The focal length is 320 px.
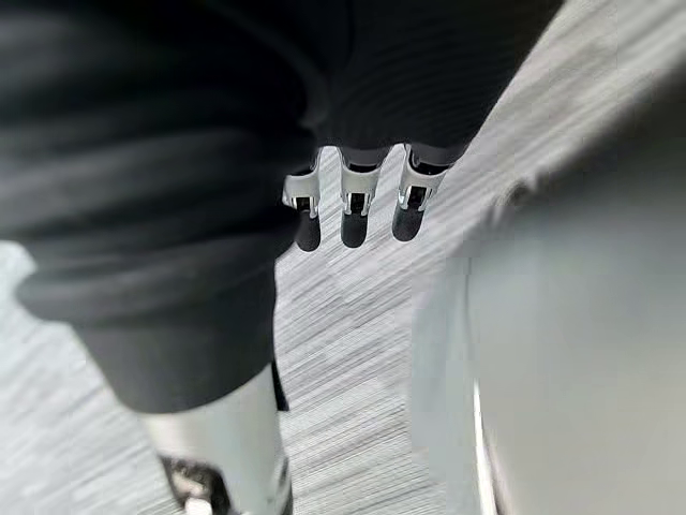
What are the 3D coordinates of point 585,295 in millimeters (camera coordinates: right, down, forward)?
(145, 14, 187)

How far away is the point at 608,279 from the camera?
0.178 meters

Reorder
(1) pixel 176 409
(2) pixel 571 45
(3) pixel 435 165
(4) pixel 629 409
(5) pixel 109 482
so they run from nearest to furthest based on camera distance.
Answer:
1. (1) pixel 176 409
2. (3) pixel 435 165
3. (4) pixel 629 409
4. (2) pixel 571 45
5. (5) pixel 109 482

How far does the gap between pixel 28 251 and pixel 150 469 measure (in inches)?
44.17

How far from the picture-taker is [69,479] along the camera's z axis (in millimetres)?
1110

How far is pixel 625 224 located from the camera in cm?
17.9

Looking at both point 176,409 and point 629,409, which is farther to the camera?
point 629,409

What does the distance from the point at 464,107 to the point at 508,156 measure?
0.592 metres

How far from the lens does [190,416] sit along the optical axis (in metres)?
0.056

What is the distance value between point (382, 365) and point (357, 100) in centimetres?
60.4

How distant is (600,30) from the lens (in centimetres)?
53.7

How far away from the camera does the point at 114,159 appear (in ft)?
0.131

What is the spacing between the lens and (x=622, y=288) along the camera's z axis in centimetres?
17.1

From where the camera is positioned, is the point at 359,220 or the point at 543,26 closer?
the point at 543,26

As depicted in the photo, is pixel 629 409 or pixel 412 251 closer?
pixel 629 409

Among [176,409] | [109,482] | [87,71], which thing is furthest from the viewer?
[109,482]

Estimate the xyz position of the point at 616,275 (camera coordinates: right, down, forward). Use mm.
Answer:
(152, 2, 174)

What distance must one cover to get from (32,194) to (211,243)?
2.2cm

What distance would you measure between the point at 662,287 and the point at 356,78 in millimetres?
184

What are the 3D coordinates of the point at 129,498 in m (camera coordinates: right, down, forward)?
(-0.592, 0.649, 0.923)

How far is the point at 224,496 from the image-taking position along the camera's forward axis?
0.204 ft

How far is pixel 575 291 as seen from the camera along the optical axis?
0.637 ft

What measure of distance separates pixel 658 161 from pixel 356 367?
552 mm
